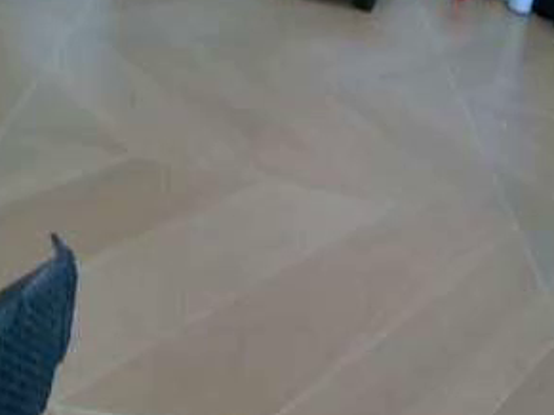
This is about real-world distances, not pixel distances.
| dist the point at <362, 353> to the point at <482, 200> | 40.9 centimeters. |
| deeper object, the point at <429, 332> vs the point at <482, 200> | The point at <482, 200>. |
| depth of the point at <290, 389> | 67.4 centimeters. |
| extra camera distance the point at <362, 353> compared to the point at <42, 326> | 62.8 centimeters. |
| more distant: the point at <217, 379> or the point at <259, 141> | The point at <259, 141>. |
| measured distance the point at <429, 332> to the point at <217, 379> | 28.5 centimeters. |
